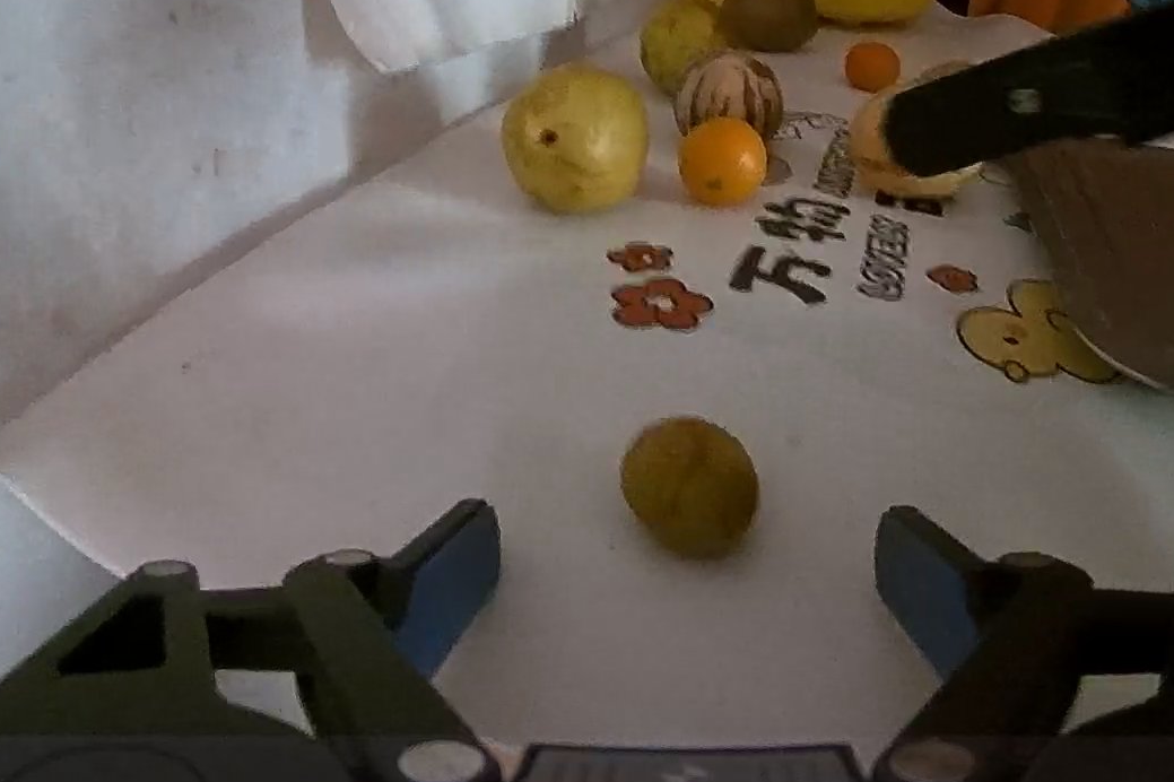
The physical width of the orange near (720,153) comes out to 3.3 centimetres.
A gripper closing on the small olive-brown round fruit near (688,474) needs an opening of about 2.9 centimetres.
